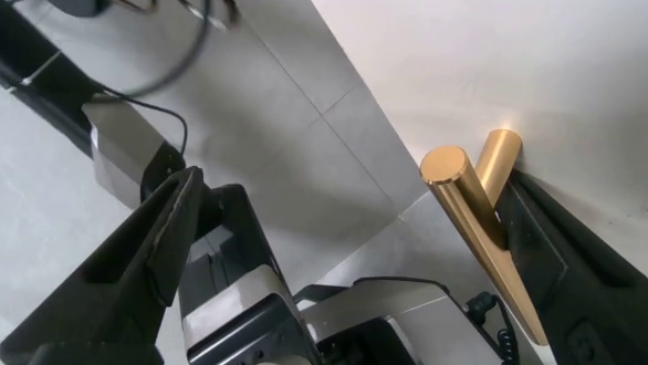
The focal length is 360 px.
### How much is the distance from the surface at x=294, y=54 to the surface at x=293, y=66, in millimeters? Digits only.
20

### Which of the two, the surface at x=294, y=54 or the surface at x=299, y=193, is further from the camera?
surface at x=299, y=193

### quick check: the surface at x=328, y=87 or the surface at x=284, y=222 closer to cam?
surface at x=328, y=87

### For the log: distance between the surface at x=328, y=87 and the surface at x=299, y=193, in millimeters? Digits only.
243

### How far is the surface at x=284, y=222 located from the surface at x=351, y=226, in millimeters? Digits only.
169

